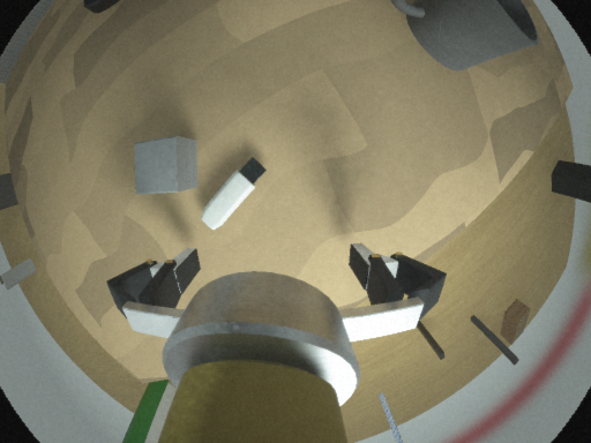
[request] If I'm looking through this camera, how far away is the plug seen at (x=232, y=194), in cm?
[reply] 12.3 centimetres.
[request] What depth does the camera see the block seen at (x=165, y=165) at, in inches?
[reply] 3.8 inches.
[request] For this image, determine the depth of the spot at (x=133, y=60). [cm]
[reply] 9.8 centimetres.
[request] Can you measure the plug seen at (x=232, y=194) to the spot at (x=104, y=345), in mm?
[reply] 309 millimetres.
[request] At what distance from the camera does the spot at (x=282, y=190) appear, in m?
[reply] 0.135 metres.
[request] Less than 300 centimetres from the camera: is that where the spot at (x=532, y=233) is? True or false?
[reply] True.
